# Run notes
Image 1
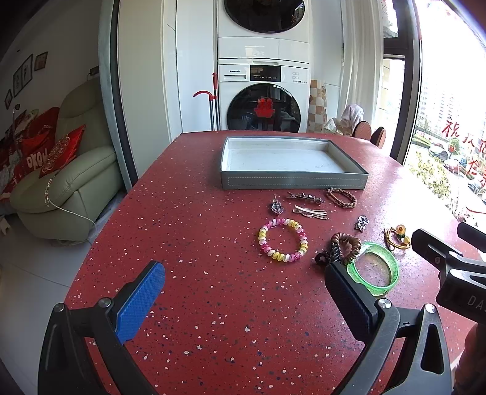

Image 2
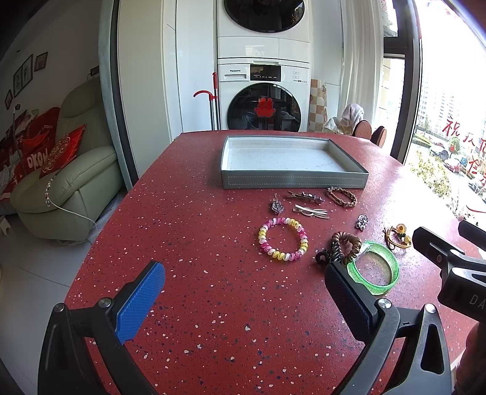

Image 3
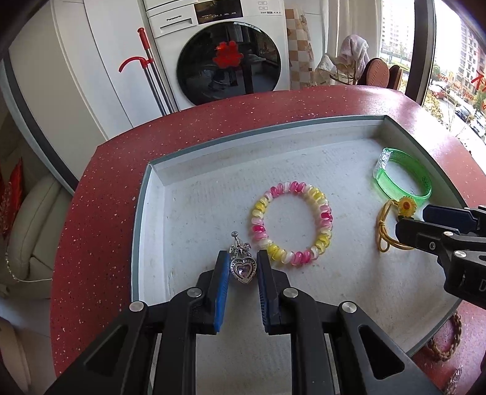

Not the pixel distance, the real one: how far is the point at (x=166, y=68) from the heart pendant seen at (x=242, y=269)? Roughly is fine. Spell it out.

Nine hundred five millimetres

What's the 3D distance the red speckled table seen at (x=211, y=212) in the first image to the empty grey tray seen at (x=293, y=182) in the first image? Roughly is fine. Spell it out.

One hundred fifty-two millimetres

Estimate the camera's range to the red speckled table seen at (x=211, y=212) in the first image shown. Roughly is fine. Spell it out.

Two hundred eighty-five millimetres

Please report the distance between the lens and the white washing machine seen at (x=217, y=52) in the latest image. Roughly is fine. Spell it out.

Six hundred sixty millimetres

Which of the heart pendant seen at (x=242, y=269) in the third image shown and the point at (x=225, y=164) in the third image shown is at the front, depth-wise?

The heart pendant seen at (x=242, y=269) in the third image shown

